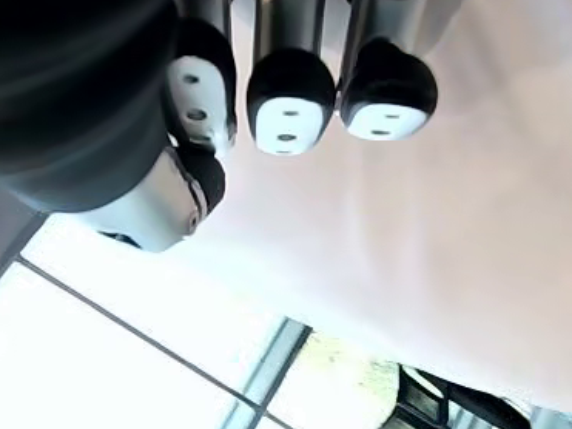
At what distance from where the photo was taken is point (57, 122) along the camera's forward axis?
0.059 metres

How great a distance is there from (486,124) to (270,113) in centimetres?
8.9

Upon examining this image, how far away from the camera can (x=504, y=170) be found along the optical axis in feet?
0.561

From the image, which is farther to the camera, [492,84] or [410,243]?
[410,243]

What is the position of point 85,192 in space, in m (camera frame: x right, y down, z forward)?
(-0.037, -0.004, 0.083)

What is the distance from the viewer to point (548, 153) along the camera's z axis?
6.24 inches

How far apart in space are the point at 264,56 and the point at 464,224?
0.137 metres

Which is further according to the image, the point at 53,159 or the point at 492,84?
the point at 492,84

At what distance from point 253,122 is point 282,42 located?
18mm

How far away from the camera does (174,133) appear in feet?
0.379

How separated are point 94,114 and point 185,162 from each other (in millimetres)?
62

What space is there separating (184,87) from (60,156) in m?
0.038

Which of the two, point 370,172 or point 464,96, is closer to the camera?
point 464,96

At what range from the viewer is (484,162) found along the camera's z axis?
0.172 m

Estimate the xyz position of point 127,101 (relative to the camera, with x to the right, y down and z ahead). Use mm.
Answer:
(-22, -16, 64)

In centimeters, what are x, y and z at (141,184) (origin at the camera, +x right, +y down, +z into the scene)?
(-2.9, -0.6, 9.2)

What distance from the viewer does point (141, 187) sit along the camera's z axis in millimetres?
92

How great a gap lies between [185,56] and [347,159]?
125 mm

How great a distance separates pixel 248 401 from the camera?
2255mm

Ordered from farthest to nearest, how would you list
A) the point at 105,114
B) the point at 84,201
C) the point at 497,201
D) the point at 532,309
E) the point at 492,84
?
the point at 532,309 → the point at 497,201 → the point at 492,84 → the point at 84,201 → the point at 105,114

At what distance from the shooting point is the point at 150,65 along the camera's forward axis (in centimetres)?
6.5

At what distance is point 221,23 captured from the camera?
9.5cm

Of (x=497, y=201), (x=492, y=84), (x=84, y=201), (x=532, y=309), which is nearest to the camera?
(x=84, y=201)
